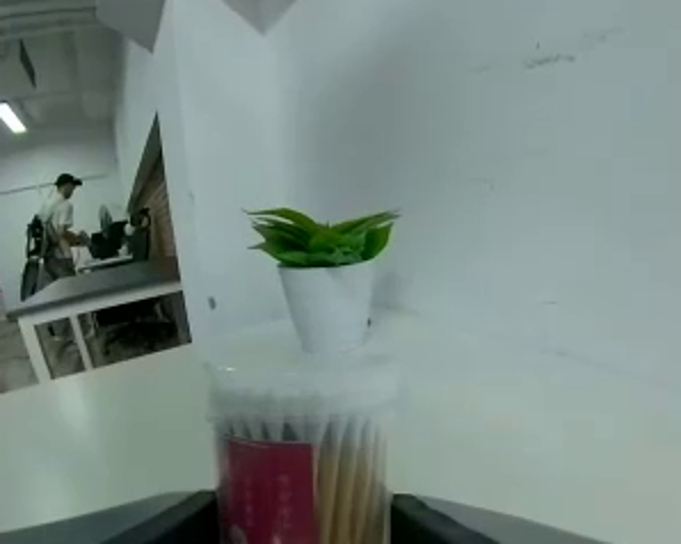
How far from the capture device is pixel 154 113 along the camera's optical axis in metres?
1.378

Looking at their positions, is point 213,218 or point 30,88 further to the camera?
point 30,88

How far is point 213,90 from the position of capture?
692 millimetres

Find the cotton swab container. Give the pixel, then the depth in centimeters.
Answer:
(302, 501), 6.6 centimeters

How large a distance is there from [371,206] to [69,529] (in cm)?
51.9

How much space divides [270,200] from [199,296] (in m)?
0.285

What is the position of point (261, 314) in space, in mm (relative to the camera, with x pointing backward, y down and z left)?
(-782, 96, 182)

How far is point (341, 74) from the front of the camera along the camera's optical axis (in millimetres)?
543

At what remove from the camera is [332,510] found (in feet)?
0.222

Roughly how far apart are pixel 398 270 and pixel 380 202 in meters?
0.104

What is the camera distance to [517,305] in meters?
0.353

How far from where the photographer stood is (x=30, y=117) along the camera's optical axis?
12.532ft

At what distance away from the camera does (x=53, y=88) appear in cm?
362.6

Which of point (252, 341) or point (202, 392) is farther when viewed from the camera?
point (252, 341)

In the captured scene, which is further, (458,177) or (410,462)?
(458,177)

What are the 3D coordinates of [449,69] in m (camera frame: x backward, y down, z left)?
(-0.384, -0.237, -0.127)

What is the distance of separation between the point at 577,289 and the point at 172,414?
0.392 metres

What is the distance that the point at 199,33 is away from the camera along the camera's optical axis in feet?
2.182
